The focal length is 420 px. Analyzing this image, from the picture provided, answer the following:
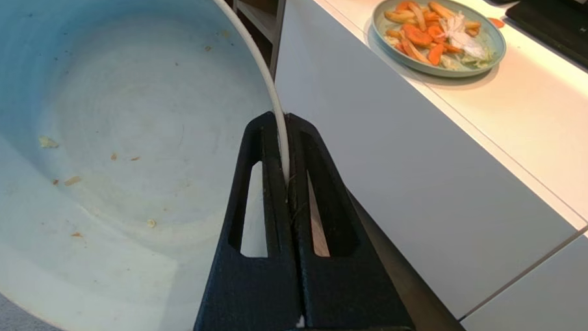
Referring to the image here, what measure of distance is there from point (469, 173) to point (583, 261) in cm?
15.2

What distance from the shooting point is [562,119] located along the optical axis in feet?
1.979

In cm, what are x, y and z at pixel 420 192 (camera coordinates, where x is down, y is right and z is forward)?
(4.2, 19.4, 68.0)

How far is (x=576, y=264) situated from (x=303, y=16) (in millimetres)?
538

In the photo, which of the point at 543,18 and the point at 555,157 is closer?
the point at 555,157

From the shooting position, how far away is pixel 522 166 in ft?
1.777

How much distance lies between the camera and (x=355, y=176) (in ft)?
2.669

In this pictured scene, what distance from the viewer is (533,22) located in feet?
2.363

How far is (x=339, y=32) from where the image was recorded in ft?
2.252

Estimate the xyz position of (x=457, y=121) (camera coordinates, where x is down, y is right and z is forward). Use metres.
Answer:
(-0.058, 0.213, 0.573)

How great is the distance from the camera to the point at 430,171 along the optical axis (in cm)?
64.3

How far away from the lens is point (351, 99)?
2.391 ft

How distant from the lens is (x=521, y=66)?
2.182 ft

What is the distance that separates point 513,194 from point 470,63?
20.4 cm

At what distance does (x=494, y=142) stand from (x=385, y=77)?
0.175 m

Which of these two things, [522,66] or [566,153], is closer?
[566,153]

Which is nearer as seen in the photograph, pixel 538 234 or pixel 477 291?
pixel 538 234
